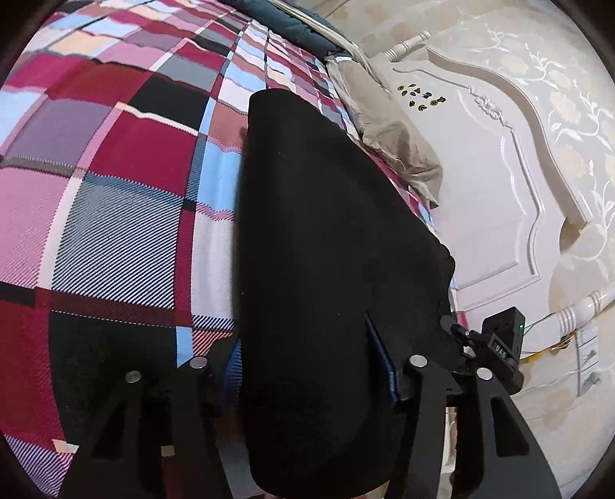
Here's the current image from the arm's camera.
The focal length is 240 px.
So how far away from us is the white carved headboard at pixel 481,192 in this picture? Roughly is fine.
About 58 cm.

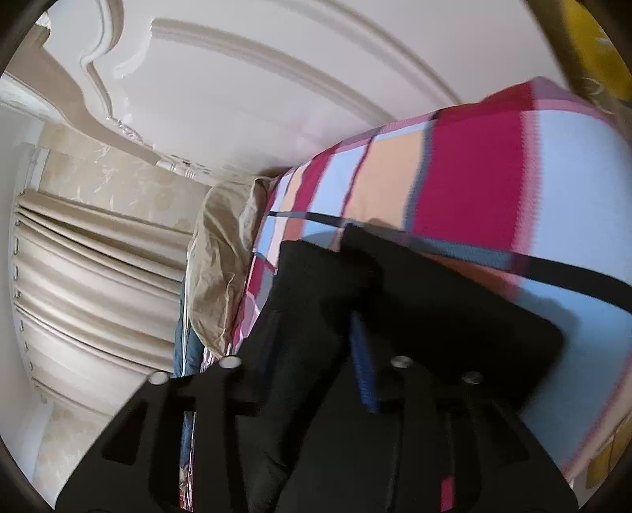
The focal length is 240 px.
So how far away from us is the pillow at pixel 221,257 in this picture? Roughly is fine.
About 42 cm.

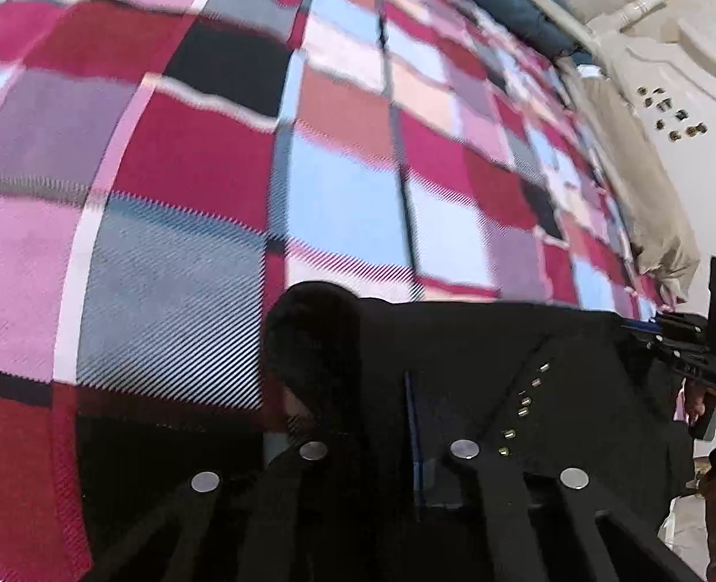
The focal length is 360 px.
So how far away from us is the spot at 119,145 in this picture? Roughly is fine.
About 10 cm.

